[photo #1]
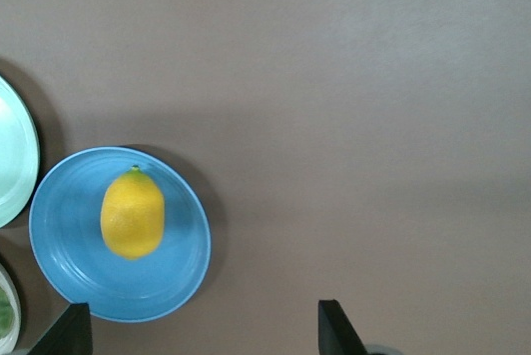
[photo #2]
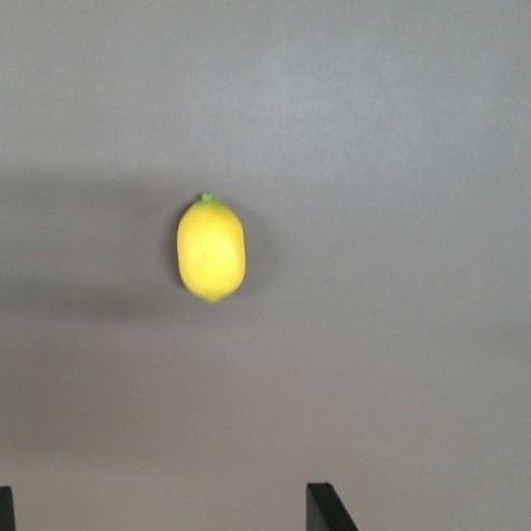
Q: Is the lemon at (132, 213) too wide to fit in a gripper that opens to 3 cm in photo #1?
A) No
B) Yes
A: B)
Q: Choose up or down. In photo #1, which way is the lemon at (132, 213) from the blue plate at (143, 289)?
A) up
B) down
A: A)
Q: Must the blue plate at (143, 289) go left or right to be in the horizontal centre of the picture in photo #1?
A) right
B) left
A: A)
